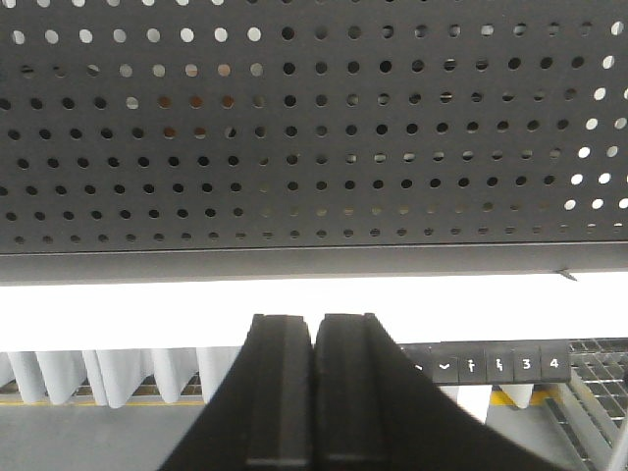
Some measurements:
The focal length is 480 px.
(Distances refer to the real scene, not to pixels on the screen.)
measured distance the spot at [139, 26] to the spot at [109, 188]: 9.0 centimeters
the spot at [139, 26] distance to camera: 23.0 centimeters
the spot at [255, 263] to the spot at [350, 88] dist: 11.9 centimeters
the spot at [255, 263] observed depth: 29.5 centimeters
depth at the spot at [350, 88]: 24.4 centimeters
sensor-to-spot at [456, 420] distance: 7.1 centimeters
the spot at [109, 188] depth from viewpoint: 27.1 centimeters
